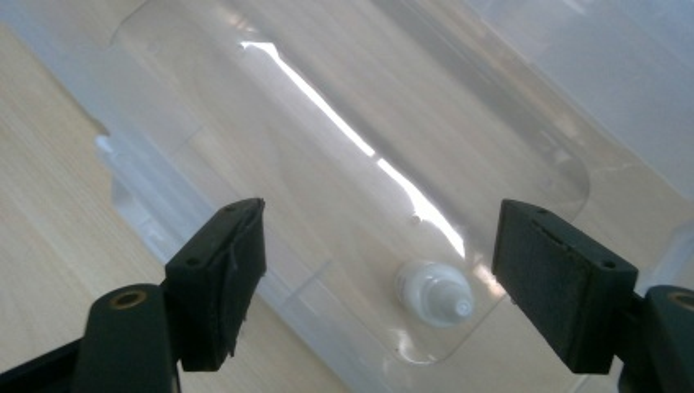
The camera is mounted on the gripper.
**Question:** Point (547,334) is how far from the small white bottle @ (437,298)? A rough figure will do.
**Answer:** About 140 mm apart.

